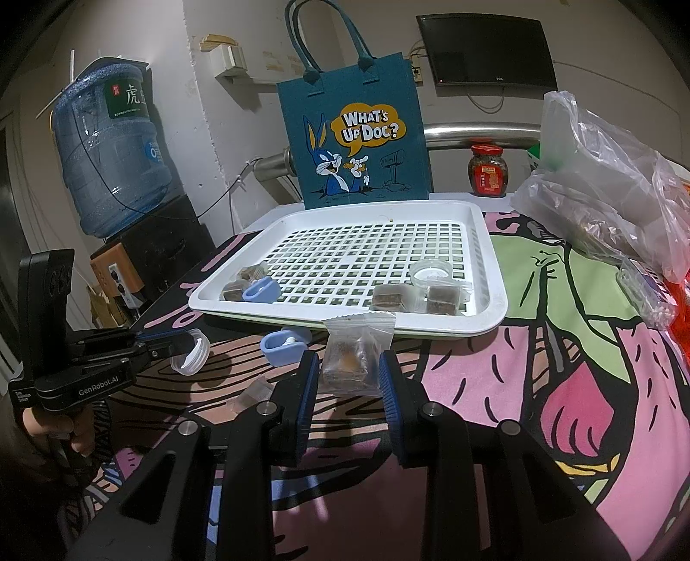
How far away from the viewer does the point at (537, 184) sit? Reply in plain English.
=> The depth of the point at (537, 184) is 28.9 centimeters.
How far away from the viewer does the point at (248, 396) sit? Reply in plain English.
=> The depth of the point at (248, 396) is 17.5 centimeters.
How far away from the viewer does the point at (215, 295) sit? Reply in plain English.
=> The depth of the point at (215, 295) is 29.9 centimeters.
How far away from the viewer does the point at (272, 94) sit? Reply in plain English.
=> The depth of the point at (272, 94) is 64.3 centimeters.
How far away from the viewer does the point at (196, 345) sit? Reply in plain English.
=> The depth of the point at (196, 345) is 19.4 centimeters.
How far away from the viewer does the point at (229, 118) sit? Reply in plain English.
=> The depth of the point at (229, 118) is 50.5 centimeters.
